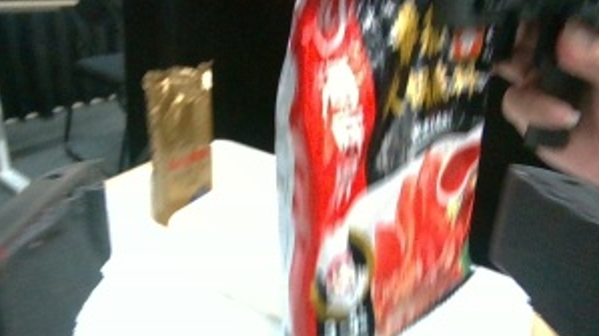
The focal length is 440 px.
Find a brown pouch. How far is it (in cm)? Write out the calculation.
Position in the image: (179, 87)
Opposite edges: (177, 67), (177, 209)
Size in the image = 209 - 67 = 142 px
Physical size ≈ 14.2 cm
Distance = focal length · physical size / size in the image = 440 · 14.2 / 142 = 44.0 cm
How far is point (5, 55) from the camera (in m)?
2.054
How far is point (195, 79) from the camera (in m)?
0.424
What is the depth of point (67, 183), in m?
0.079
